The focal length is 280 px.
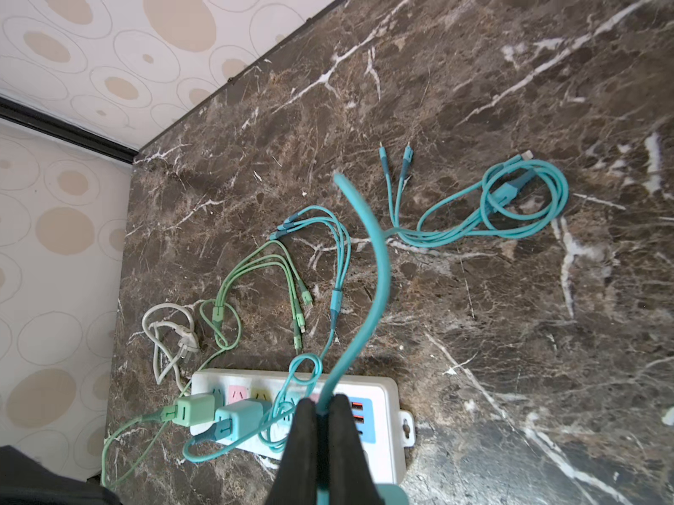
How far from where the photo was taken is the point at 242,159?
455mm

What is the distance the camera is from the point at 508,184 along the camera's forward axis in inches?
9.39

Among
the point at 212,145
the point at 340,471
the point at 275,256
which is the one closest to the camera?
the point at 340,471

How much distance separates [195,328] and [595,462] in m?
0.488

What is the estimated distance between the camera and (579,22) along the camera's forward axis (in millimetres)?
238

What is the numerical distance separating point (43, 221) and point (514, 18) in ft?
2.908

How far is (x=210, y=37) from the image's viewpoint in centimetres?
46.6

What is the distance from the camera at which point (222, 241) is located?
1.487 feet

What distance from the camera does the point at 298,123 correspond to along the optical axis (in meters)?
0.396

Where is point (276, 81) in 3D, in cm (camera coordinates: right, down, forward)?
(-9.5, -24.8, 43.4)

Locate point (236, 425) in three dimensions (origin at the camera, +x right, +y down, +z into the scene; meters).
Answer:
(-0.099, 0.158, 0.273)

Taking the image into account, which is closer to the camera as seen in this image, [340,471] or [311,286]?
[340,471]

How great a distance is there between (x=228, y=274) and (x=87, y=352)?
0.488 meters

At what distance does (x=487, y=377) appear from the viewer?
23.7cm

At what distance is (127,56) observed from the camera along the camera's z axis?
485 mm

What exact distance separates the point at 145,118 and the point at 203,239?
1.226ft

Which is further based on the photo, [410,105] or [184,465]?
[184,465]
